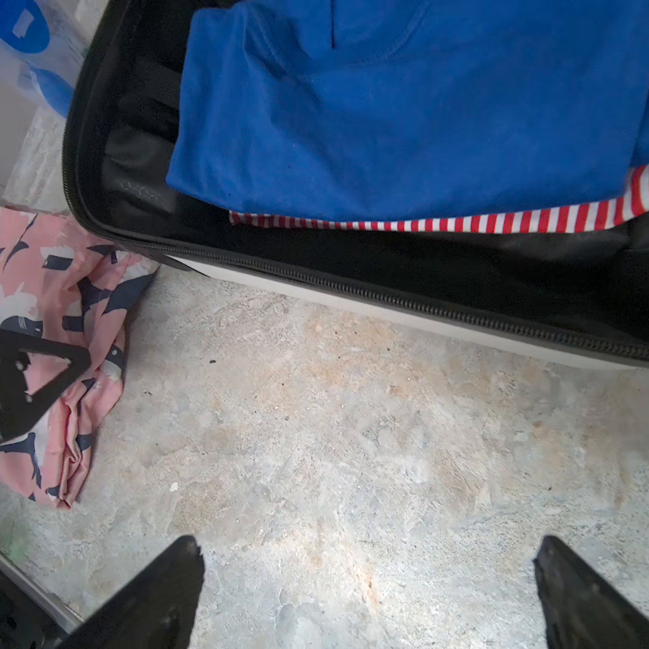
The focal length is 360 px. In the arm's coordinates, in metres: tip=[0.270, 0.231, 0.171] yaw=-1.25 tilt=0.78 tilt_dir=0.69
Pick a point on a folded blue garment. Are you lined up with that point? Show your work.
Folded blue garment: pixel (393, 112)
Going straight down, the gripper lands at: (439, 490)
Error right in the picture ≈ -0.004 m
Error up in the picture ≈ 0.212 m
Picture right, in the arm's axes = (cos(yaw), sin(yaw)) = (cos(-1.25), sin(-1.25)) = (0.315, -0.949)
Picture up, in the arm's axes = (-sin(yaw), cos(yaw)) = (0.949, 0.315)
Move = error right · picture right + error up · picture up = -0.004 · (0.315, -0.949) + 0.212 · (0.949, 0.315) = (0.200, 0.071) m
Goal = tip + move = (0.270, 0.231) + (0.200, 0.071) = (0.470, 0.302) m
Length of the move = √(0.200² + 0.071²) = 0.212 m
Lined up (within 0.02 m)? 0.212 ≥ 0.02, so no
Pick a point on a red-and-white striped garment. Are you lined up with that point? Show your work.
Red-and-white striped garment: pixel (477, 222)
Going straight down, the gripper lands at: (439, 490)
Error right in the picture ≈ 0.038 m
Error up in the picture ≈ 0.147 m
Picture right, in the arm's axes = (cos(yaw), sin(yaw)) = (cos(-1.25), sin(-1.25)) = (0.315, -0.949)
Picture up, in the arm's axes = (-sin(yaw), cos(yaw)) = (0.949, 0.315)
Move = error right · picture right + error up · picture up = 0.038 · (0.315, -0.949) + 0.147 · (0.949, 0.315) = (0.151, 0.010) m
Goal = tip + move = (0.270, 0.231) + (0.151, 0.010) = (0.421, 0.241) m
Length of the move = √(0.151² + 0.010²) = 0.151 m
Lined up (within 0.02 m)? 0.151 ≥ 0.02, so no
